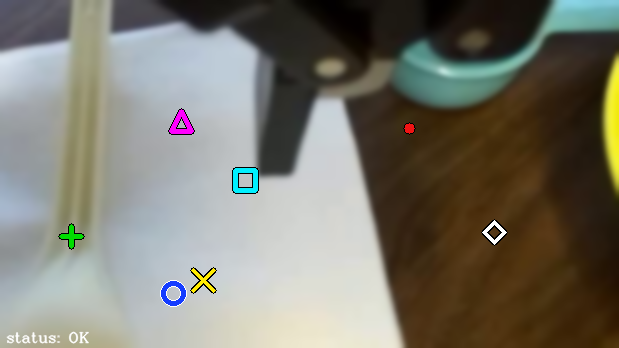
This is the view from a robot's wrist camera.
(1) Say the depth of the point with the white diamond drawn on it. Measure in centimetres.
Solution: 30.4 centimeters
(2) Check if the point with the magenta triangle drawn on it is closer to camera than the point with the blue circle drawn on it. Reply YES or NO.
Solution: NO
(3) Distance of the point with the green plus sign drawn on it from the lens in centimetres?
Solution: 17.0 centimeters
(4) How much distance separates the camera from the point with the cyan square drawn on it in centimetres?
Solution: 18.0 centimeters
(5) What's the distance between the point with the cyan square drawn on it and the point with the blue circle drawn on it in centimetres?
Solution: 3.1 centimeters
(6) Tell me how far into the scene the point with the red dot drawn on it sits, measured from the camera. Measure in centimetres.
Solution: 33.4 centimeters
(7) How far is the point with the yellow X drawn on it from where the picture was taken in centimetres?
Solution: 16.6 centimeters
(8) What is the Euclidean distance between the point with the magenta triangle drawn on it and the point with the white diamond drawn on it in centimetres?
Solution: 15.4 centimeters
